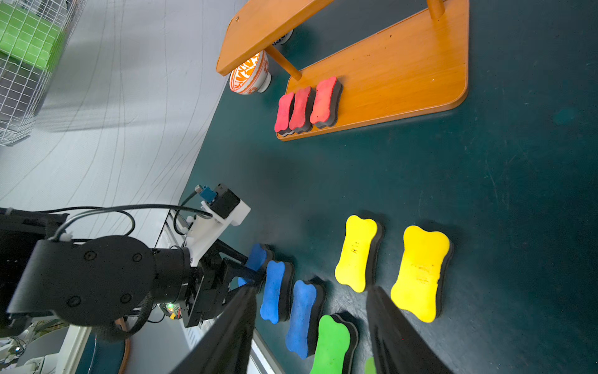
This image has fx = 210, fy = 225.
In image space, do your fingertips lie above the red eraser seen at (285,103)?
No.
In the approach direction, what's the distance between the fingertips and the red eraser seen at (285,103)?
Roughly 32.9 centimetres.
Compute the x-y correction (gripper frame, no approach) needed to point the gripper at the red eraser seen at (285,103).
3.8 centimetres to the left, then 4.1 centimetres up.
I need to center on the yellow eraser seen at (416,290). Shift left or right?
Right.
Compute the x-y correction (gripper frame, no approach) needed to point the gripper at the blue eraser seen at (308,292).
0.1 centimetres to the right, then 12.9 centimetres down.
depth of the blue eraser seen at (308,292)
Roughly 24.6 centimetres.
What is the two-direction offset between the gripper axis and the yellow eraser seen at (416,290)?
9.4 centimetres to the right, then 7.2 centimetres down.
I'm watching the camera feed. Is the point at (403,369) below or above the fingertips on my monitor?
Below.
